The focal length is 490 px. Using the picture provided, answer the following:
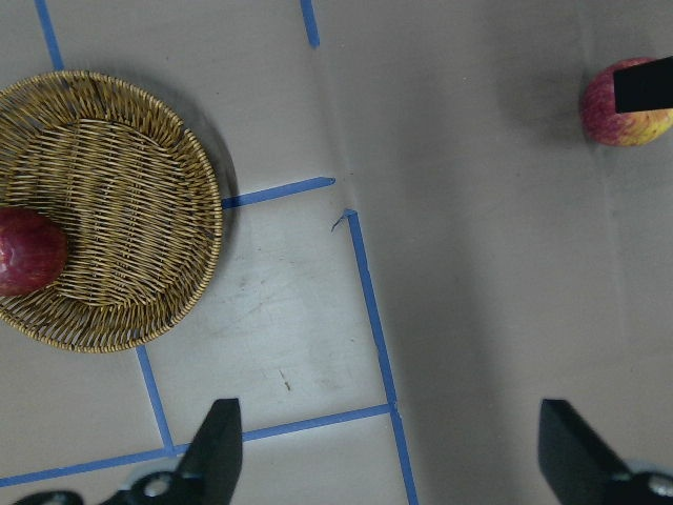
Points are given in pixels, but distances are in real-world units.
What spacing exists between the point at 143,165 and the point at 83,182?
0.193 ft

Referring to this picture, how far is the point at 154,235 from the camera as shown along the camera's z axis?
0.459m

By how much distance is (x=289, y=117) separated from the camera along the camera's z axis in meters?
0.449

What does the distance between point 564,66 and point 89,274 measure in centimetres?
48.2

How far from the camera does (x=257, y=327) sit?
1.560ft

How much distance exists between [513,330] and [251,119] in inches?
12.65

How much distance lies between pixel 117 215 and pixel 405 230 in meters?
0.272

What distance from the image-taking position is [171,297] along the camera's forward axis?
45.8 cm

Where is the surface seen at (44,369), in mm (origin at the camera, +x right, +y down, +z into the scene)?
(-296, 118, 483)

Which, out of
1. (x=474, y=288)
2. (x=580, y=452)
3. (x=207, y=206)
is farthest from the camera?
(x=474, y=288)

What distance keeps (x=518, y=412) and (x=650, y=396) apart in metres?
0.132

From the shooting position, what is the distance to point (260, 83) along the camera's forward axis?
44.5cm

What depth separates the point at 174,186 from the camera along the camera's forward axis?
452mm

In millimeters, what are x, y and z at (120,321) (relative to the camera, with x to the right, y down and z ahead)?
(-210, 66, 462)

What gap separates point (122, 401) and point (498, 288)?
0.389 m

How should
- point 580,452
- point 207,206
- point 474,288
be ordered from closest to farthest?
point 580,452, point 207,206, point 474,288

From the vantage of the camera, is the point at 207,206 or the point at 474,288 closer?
the point at 207,206

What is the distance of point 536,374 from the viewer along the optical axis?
480 mm

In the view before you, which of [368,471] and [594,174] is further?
[368,471]

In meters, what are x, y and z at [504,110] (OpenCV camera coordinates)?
(0.150, -0.129, 0.447)

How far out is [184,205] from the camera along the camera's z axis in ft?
1.487

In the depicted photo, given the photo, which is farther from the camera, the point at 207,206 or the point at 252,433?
the point at 252,433

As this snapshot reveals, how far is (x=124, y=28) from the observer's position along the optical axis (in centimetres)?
44.0
